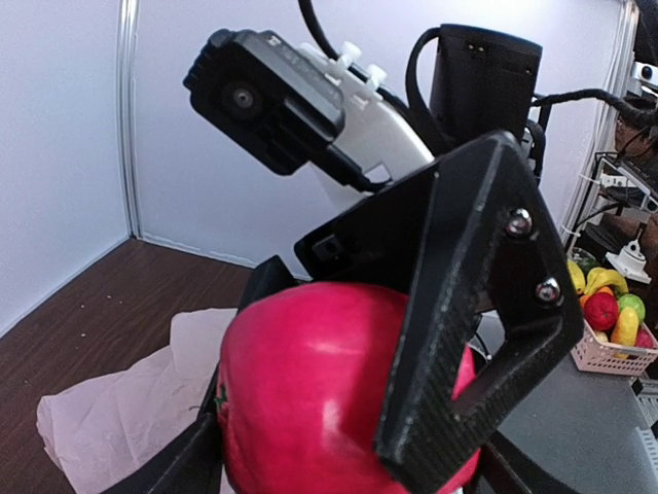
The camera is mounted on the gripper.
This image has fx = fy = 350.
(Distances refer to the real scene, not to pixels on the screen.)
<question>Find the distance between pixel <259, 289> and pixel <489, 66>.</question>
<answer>144 mm</answer>
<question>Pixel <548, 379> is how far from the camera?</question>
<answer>That's 523 mm.</answer>
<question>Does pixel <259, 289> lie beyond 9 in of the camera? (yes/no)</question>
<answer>No.</answer>
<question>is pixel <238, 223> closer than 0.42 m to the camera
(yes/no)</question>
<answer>No.</answer>
